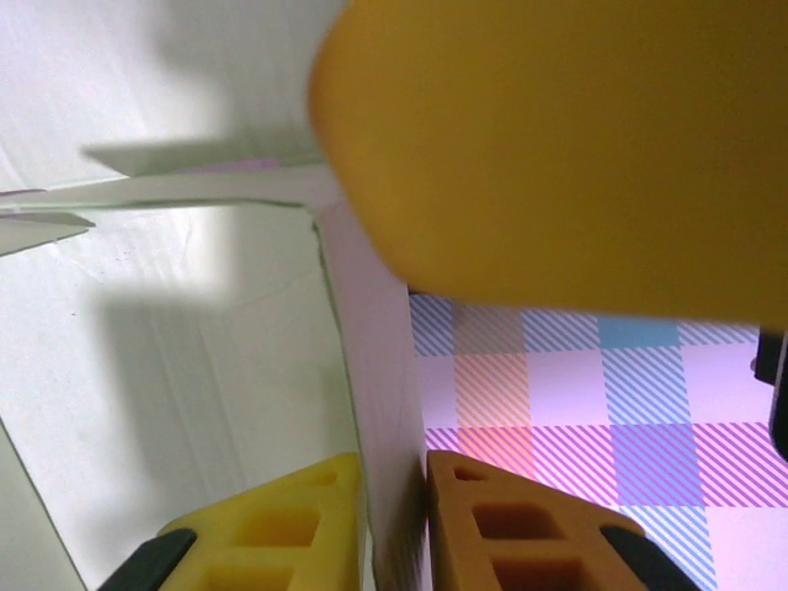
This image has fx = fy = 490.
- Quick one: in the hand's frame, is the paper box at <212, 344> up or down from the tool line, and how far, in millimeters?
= 22 up
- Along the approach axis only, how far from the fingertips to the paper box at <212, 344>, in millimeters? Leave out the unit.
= 14
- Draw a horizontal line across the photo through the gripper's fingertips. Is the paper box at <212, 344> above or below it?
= above
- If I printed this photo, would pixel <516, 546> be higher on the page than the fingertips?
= no
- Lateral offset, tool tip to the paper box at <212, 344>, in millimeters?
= 36 to the left
